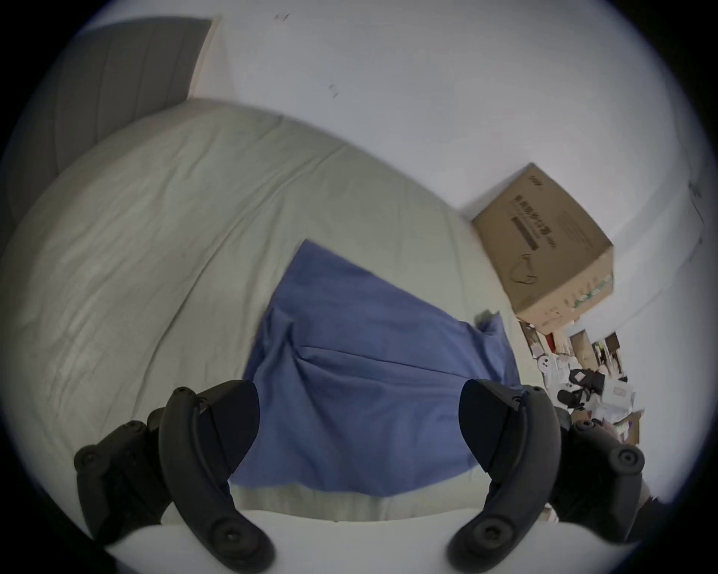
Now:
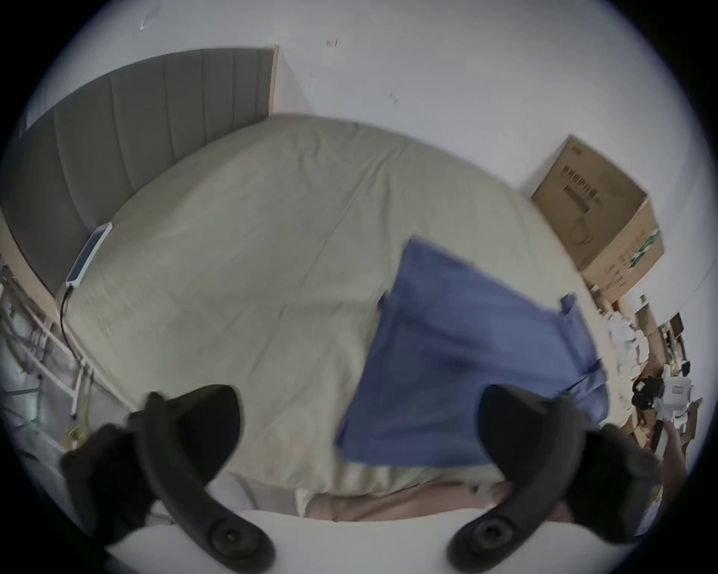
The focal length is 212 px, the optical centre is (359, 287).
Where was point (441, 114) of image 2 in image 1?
[386, 117]
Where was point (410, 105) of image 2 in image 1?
[350, 101]
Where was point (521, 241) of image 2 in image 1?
[455, 295]
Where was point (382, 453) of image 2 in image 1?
moved
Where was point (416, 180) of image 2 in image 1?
[323, 207]
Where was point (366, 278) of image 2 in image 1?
hidden
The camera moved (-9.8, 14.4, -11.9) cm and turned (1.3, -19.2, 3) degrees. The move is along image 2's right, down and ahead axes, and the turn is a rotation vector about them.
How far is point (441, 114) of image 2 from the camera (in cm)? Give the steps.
In image 1: (386, 117)
Lens distortion: too large to triangulate
Estimated depth ≈ 72.5 cm
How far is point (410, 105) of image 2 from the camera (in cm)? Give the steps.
In image 1: (350, 101)
Lens distortion: too large to triangulate
Estimated depth ≈ 72.3 cm
